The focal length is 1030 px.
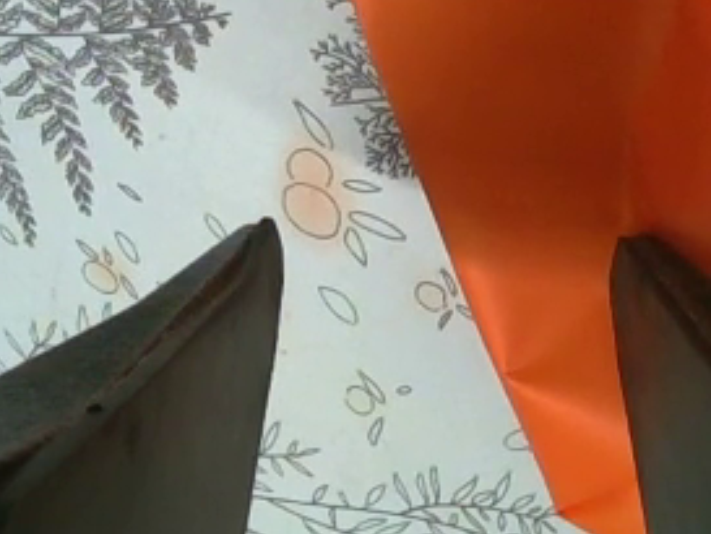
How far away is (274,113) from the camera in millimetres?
167

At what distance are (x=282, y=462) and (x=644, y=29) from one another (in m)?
0.114

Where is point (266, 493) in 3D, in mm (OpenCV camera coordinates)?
(-17, 44, 212)

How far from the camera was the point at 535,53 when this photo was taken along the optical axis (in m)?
0.137

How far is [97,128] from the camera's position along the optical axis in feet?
0.610

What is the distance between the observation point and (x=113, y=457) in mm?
85

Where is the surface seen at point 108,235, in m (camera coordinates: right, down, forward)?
(-0.046, -0.006, 0.198)

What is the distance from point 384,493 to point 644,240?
8.2cm

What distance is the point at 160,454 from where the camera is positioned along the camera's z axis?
9.7 centimetres

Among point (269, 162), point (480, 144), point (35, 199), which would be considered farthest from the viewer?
point (35, 199)

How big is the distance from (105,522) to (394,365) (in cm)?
10.1

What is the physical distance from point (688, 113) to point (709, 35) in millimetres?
11

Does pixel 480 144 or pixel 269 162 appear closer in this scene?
pixel 480 144

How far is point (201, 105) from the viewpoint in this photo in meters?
0.173

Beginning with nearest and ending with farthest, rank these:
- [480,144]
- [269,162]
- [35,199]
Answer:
[480,144] → [269,162] → [35,199]

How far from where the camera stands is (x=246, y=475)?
0.135 meters

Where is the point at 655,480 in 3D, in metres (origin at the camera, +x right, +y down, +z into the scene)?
(0.036, 0.025, 0.123)

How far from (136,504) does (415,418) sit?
0.098 metres

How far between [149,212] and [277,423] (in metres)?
0.047

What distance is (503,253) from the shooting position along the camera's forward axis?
15.6cm

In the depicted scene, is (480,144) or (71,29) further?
(71,29)

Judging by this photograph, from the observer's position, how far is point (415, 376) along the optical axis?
7.10 inches
